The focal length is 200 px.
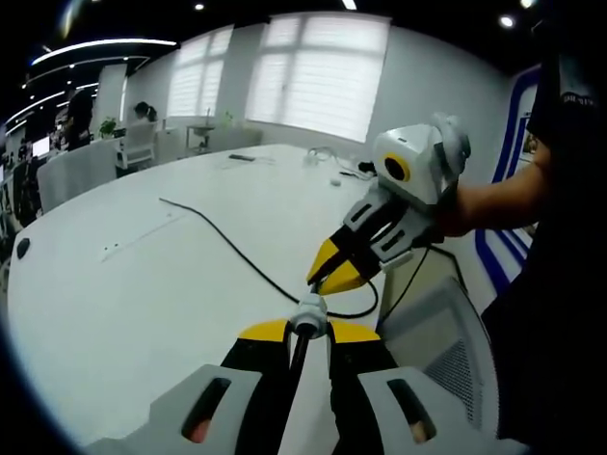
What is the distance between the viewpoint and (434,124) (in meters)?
0.135

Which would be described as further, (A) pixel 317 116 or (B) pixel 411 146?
(A) pixel 317 116

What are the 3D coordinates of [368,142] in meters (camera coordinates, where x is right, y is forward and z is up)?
(0.729, 2.079, 0.965)

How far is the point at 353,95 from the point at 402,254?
2475 mm

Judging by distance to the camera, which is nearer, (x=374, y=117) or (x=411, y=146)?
(x=411, y=146)

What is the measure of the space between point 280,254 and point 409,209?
34.8 cm

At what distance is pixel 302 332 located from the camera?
110mm

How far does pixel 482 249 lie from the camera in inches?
57.54

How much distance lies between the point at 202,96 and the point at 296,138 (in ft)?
7.227

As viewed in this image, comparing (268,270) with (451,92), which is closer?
(268,270)

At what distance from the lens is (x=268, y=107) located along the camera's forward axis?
2507 millimetres

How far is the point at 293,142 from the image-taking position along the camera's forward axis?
8.377ft

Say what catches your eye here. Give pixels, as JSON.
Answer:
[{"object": "white cable gland", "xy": [309, 310]}]

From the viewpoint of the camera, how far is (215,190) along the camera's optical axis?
2.401 feet

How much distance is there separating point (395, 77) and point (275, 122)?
5.565 ft

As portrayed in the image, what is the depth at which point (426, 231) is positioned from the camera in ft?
0.523

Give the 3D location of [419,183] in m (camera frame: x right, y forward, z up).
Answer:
(0.092, 0.141, 0.035)

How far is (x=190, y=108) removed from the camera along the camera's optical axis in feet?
10.115
